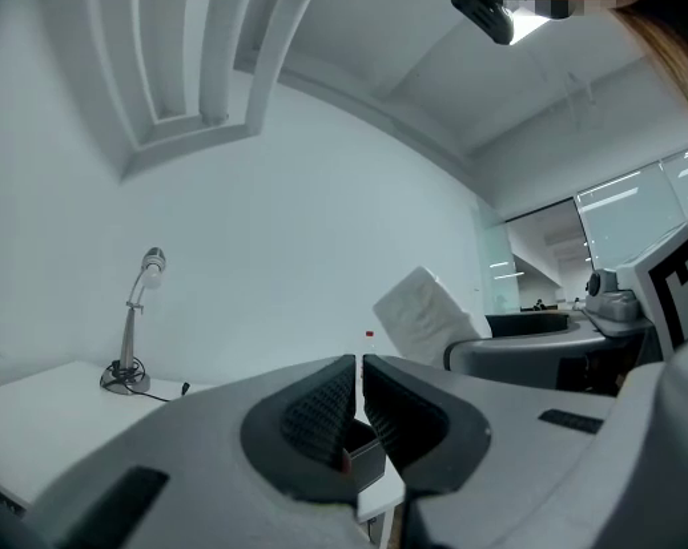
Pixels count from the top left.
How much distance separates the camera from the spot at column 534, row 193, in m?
1.77 metres
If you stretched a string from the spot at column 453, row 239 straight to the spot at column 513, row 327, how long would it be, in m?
1.52 metres
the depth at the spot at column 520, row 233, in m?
2.90 metres
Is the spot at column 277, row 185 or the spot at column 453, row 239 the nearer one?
the spot at column 277, row 185
